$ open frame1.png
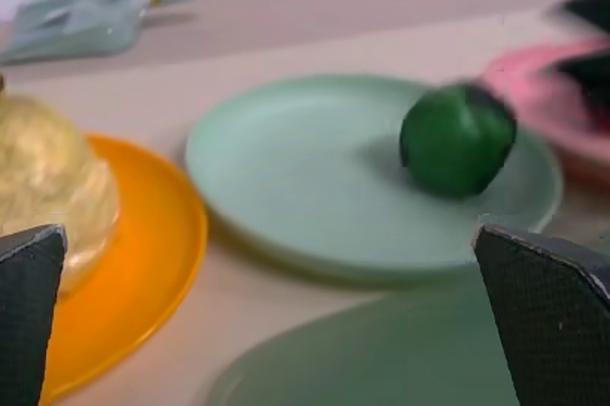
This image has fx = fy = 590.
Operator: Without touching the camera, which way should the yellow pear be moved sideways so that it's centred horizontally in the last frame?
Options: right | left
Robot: right
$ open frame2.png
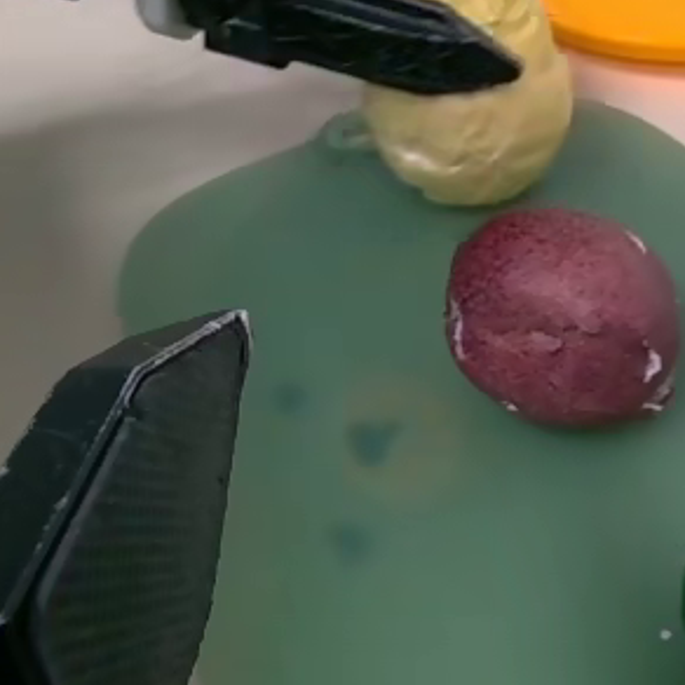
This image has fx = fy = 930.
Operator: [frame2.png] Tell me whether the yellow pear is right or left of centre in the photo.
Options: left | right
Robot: right
